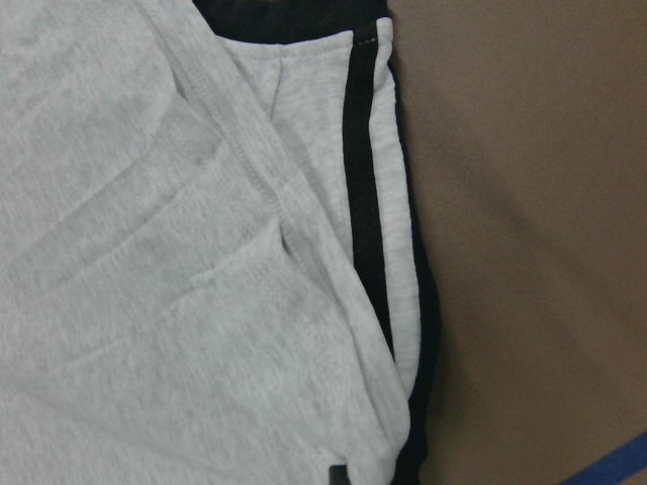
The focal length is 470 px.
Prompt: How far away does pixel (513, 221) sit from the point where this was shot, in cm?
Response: 18.0 centimetres.

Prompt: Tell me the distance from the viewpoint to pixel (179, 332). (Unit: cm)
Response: 20.5 centimetres.

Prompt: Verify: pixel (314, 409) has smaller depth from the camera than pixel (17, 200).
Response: Yes.

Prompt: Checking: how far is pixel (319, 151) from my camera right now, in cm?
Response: 20.0 centimetres.

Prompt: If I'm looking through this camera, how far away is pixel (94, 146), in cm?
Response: 22.7 centimetres.

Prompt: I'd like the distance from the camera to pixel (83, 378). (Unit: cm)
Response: 21.1 centimetres.

